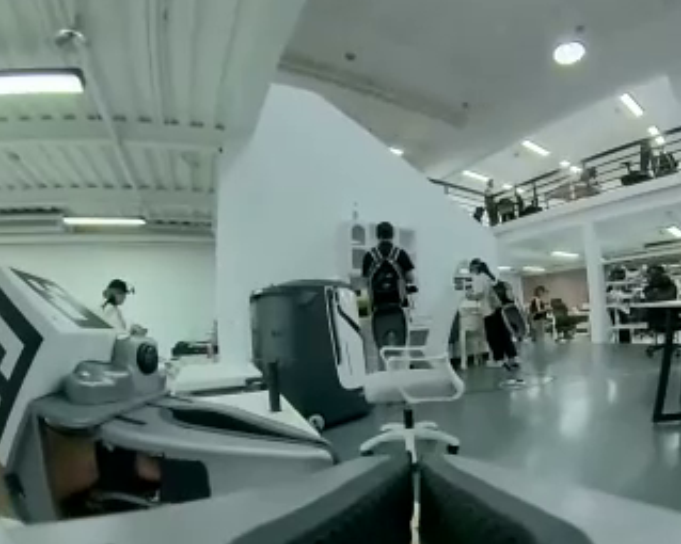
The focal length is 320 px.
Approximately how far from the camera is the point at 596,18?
143.81 inches

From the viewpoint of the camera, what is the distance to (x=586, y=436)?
54.93 inches

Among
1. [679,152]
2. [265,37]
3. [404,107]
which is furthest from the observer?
[404,107]

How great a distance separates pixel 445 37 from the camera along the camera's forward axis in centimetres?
500.1

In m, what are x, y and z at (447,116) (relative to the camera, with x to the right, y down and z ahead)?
(2.388, -3.761, 7.025)

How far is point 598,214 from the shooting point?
4.616 m

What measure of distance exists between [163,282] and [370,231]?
3785 mm

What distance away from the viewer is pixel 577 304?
6.959 meters

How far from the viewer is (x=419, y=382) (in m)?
1.521

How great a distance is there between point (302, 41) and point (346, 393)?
19.844ft

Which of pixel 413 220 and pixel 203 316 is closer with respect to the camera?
pixel 413 220

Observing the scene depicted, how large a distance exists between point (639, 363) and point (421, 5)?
6.305 m

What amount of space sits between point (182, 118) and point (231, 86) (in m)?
0.727

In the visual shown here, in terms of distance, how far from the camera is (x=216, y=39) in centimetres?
199.6

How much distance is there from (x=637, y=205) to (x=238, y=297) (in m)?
6.062

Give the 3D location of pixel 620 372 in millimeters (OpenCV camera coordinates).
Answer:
(3061, 1107, 2628)

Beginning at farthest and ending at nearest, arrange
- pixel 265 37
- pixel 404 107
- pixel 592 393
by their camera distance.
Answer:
1. pixel 404 107
2. pixel 592 393
3. pixel 265 37

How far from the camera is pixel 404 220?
4280 millimetres

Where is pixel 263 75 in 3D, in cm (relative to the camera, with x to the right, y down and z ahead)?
(-55.7, -131.2, 206.0)

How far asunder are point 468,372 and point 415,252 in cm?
175.3

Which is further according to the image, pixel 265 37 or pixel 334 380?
pixel 334 380

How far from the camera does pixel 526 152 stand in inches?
303.46

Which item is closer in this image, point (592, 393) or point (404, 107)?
point (592, 393)
